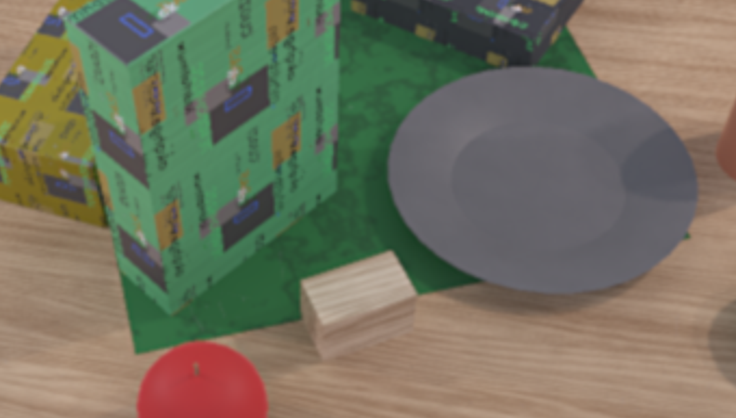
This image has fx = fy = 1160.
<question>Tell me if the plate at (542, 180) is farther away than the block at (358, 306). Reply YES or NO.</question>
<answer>YES</answer>
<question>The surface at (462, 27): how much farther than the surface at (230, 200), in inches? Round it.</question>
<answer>7 in</answer>
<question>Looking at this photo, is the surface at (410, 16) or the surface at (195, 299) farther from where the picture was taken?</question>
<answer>the surface at (410, 16)</answer>
